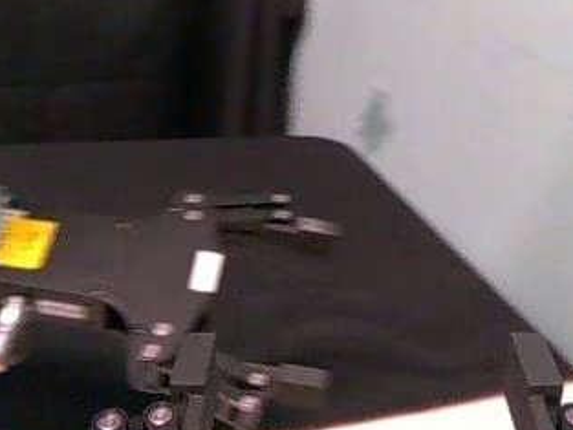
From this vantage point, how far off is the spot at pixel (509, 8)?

56.0 centimetres

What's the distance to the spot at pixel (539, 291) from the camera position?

53.2 centimetres

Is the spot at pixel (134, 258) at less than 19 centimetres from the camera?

Nope

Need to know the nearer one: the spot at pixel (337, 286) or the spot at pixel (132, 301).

The spot at pixel (132, 301)

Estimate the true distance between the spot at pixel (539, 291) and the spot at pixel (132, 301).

32.1 centimetres

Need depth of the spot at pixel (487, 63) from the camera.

59.2 centimetres

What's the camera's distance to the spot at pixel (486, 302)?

50.6 centimetres

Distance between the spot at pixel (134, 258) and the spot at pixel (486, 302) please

26.3 centimetres

